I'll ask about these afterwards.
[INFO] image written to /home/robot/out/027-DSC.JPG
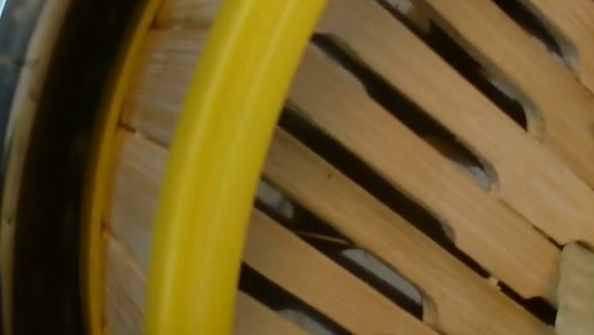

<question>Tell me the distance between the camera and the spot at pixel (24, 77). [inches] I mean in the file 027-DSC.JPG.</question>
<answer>5 inches</answer>
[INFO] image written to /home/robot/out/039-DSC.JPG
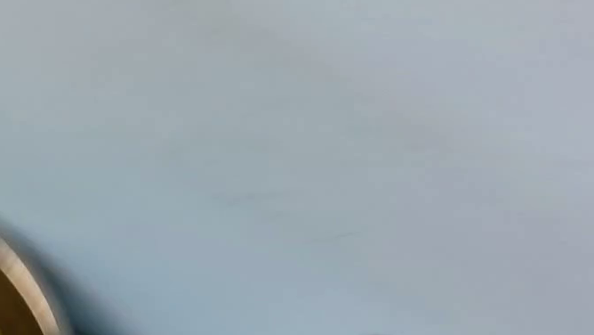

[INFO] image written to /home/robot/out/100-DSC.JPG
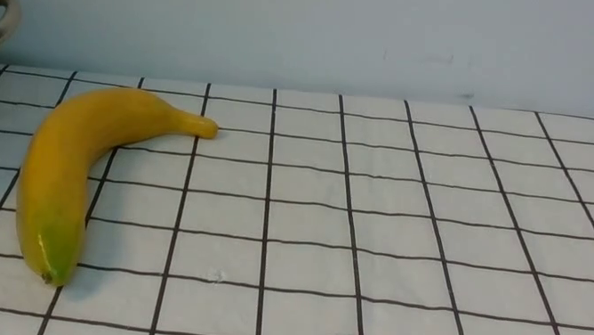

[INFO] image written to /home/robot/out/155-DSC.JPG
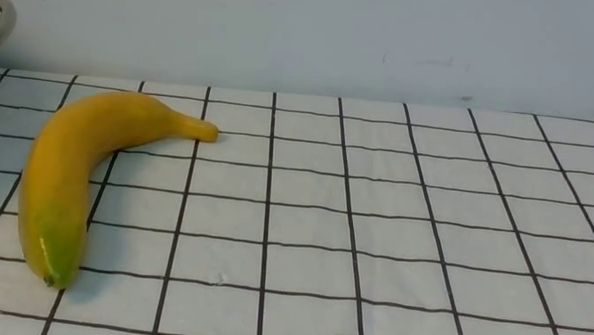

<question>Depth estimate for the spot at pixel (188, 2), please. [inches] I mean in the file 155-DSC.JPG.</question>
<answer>22 inches</answer>
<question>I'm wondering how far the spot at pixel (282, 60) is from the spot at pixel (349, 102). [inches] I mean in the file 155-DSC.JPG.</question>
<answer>2 inches</answer>
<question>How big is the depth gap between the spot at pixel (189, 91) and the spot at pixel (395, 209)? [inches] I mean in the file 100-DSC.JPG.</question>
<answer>4 inches</answer>
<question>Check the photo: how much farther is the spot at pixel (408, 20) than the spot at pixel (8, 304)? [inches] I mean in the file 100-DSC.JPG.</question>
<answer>8 inches</answer>
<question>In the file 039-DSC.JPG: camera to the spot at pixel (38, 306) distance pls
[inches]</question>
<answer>16 inches</answer>
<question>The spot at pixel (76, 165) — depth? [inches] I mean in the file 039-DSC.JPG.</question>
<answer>14 inches</answer>
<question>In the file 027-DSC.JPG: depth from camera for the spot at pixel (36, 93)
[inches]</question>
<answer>5 inches</answer>
